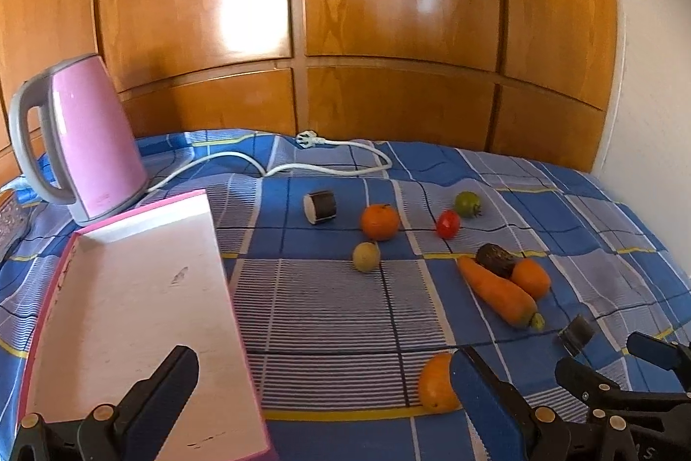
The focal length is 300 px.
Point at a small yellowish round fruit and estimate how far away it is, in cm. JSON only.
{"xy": [365, 254], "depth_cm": 25.6}
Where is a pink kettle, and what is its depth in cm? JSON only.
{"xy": [86, 132], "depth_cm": 27.2}
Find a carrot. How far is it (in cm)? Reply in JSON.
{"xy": [499, 292], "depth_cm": 21.4}
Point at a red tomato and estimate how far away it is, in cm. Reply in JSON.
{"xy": [447, 225], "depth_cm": 29.2}
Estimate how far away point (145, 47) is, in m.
0.37
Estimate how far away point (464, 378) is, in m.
0.09
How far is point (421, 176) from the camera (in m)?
0.41
